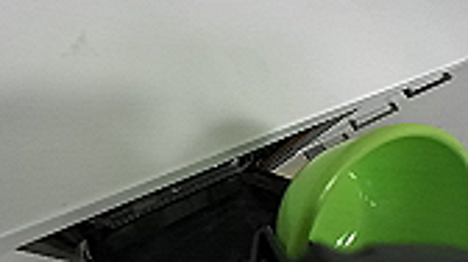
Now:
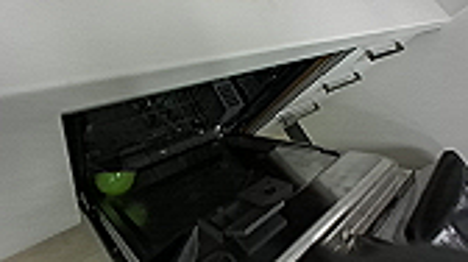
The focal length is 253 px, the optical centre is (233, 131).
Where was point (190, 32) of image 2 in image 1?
[126, 144]
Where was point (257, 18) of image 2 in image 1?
[235, 99]
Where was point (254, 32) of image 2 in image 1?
[228, 122]
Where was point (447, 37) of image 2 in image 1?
out of view
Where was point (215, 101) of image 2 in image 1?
hidden
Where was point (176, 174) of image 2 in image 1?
[186, 218]
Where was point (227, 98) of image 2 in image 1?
hidden
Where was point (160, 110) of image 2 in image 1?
hidden
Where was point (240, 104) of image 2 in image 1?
hidden
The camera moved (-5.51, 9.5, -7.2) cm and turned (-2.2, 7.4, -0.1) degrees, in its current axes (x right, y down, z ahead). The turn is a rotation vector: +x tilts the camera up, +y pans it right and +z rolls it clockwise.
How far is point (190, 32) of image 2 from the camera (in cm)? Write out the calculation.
In image 1: (126, 144)
Lens distortion: small
Without the rotation = (126, 144) rotated by (2.2, -7.4, 0.1) degrees = (85, 135)
Parallax in x = 85 - 190 = -105 px
Pixels from centre = 85 - 233 = -148 px
Depth = (focal length * move right - pixels from centre * move ahead) / parallax = (253 * (-5.51) - (-148) * (-7.2)) / (-105) = (-1394.03 - 1065.6) / (-105) = -2459.63 / (-105) = 23.4 cm
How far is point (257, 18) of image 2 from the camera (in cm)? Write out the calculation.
In image 1: (235, 99)
Lens distortion: small
Without the rotation = (235, 99) rotated by (2.2, -7.4, 0.1) degrees = (202, 89)
Parallax in y = 89 - 18 = 71 px
Pixels from centre = 89 - 131 = -42 px
Depth = (focal length * move down - pixels from centre * move ahead) / parallax = (253 * 9.5 - (-42) * (-7.2)) / 71 = (2403.5 - 302.4) / 71 = 2101.1 / 71 = 29.6 cm
